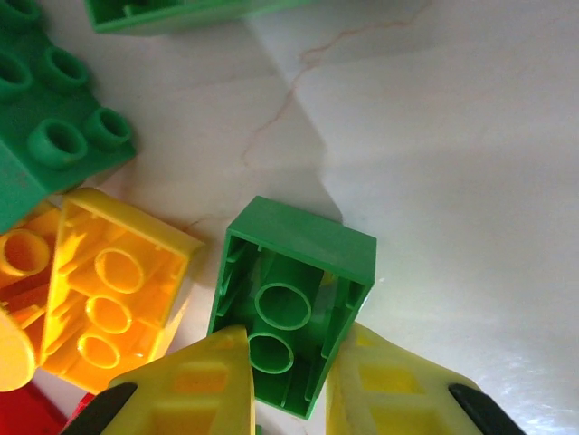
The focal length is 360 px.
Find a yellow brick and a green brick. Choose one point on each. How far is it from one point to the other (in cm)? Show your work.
Yellow brick: at (118, 300), depth ≈ 9.1 cm
Green brick: at (294, 273), depth ≈ 7.7 cm
Offset across the image ≈ 4.6 cm
Depth offset = 9.1 - 7.7 = 1.4 cm
Distance = √(offset across the image² + depth offset²) = √(4.6² + 1.4²) = 4.8 cm
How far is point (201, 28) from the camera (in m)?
0.08
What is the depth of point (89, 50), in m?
0.09
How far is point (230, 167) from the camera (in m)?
0.09
